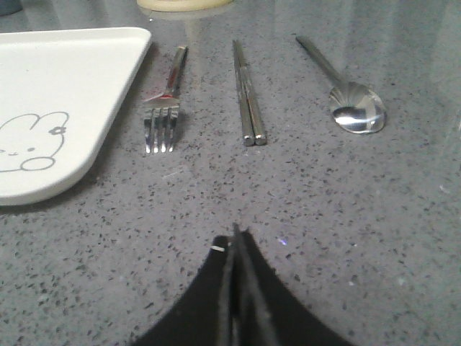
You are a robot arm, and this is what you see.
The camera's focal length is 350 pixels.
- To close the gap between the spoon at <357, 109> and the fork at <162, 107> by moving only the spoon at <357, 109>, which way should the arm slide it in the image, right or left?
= left
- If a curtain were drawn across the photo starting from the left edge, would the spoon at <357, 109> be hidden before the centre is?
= no
